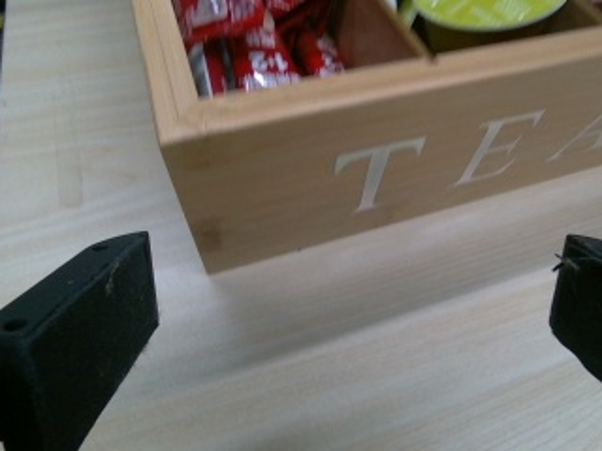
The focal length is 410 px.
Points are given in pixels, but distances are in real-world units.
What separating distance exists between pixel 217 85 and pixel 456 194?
106 millimetres

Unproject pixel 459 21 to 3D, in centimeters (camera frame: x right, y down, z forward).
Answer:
(5.5, -7.0, 13.8)

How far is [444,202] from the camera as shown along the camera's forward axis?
0.174 metres

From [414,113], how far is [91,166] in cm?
14.5

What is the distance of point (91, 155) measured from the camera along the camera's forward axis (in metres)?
0.191

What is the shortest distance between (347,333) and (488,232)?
79mm

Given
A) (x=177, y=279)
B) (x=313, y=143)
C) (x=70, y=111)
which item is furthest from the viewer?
(x=70, y=111)

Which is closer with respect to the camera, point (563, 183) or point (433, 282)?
point (433, 282)

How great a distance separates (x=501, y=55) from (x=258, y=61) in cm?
8.0

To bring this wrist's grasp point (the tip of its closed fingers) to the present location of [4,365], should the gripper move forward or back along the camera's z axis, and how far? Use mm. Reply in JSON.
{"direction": "back", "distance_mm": 57}

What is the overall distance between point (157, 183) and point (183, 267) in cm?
4.5

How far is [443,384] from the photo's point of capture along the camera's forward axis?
141 mm

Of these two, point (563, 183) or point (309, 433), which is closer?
point (309, 433)

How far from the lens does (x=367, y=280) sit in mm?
161

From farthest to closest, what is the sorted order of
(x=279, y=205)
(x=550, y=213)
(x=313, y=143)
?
(x=550, y=213) > (x=279, y=205) > (x=313, y=143)

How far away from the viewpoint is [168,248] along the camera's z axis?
166mm

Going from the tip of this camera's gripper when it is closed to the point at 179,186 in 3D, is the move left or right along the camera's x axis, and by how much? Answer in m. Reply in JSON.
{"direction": "left", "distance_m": 0.047}

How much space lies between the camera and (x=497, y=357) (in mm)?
146

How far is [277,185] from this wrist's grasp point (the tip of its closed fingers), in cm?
3.2

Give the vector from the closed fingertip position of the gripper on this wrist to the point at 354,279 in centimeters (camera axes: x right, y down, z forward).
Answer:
(0.7, 1.4, 4.8)

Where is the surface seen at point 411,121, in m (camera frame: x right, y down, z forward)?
(0.033, -0.031, 0.120)

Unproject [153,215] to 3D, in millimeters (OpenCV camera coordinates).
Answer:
(-62, -4, 174)

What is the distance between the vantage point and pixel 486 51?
121 millimetres

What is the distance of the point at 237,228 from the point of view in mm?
139

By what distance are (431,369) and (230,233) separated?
8.6 cm

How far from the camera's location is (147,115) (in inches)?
8.09

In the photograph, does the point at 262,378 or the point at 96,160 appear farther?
the point at 96,160
